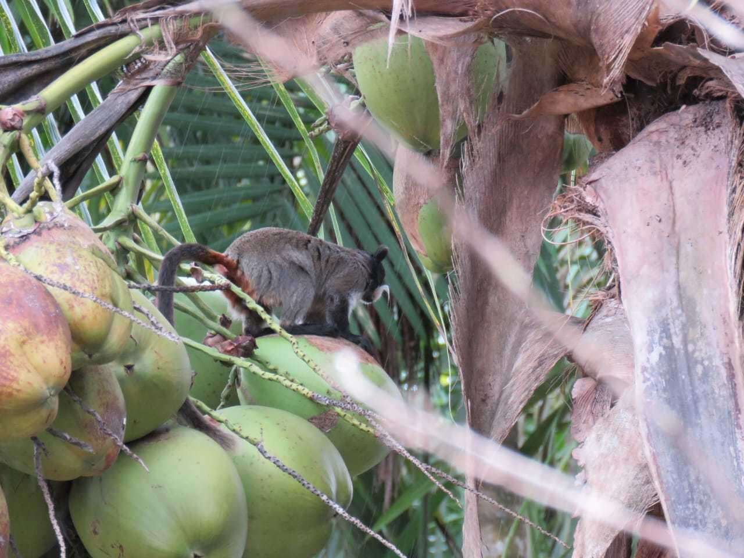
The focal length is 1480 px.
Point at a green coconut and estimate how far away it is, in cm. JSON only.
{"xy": [303, 408], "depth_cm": 203.6}
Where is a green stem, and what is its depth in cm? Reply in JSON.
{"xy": [278, 380], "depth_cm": 165.6}
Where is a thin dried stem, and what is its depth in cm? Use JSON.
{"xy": [103, 426], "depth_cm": 154.0}
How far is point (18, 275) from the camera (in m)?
1.461
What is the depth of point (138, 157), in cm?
196.1
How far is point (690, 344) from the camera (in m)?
1.564
